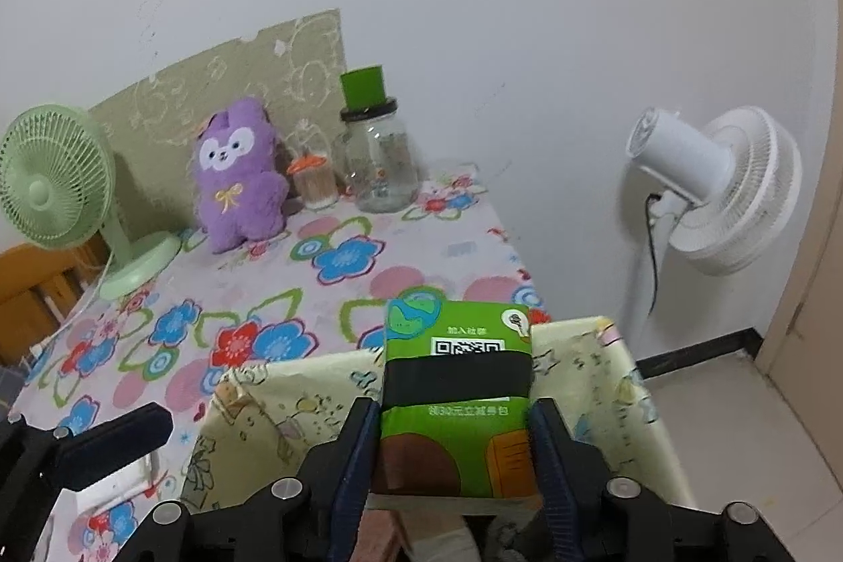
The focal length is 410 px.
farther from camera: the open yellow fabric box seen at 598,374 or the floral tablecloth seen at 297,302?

The floral tablecloth

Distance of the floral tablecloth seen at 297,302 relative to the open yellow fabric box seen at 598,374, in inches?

About 12.2 in

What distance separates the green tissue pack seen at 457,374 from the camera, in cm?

About 12.4 cm

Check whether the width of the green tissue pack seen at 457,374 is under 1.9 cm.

No

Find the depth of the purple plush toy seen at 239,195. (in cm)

About 48.4 cm

